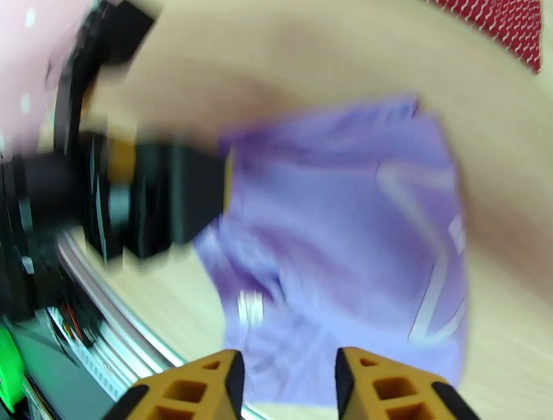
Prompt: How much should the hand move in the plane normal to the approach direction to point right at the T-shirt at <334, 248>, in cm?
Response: Right by 3.6cm; down by 3.4cm.

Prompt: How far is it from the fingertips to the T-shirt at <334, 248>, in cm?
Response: 13.3cm.

